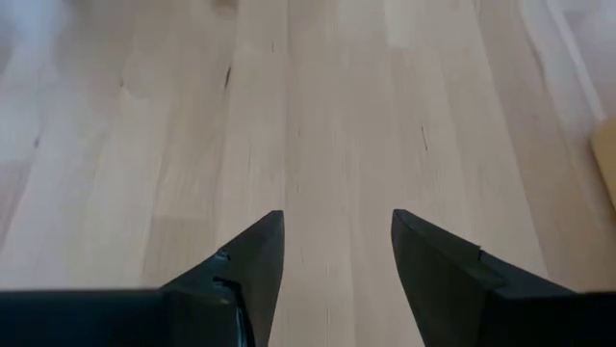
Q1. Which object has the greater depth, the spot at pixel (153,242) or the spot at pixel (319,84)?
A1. The spot at pixel (319,84).

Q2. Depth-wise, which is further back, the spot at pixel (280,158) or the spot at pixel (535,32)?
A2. The spot at pixel (535,32).

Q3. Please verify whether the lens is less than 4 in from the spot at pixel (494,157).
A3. Nope.

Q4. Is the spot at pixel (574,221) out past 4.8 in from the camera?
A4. Yep.

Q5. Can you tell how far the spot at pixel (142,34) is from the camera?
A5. 11.1 in.

